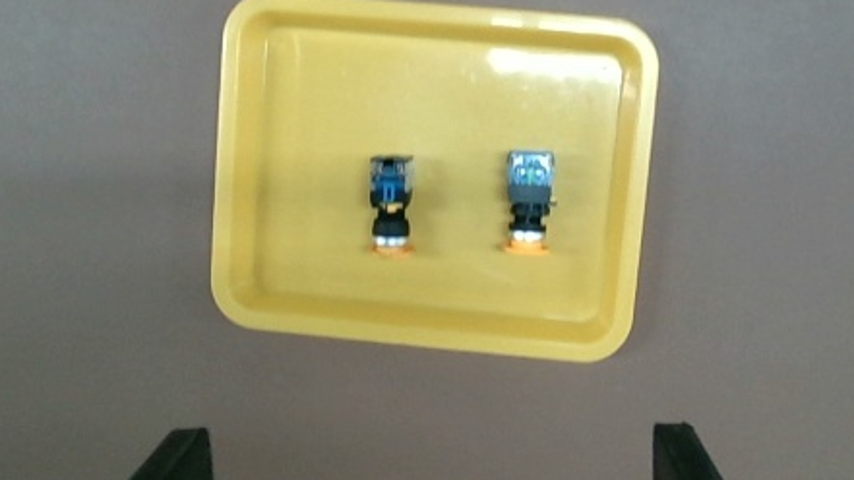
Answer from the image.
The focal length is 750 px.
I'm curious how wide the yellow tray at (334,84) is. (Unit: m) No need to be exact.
0.33 m.
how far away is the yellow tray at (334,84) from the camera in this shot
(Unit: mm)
598 mm.
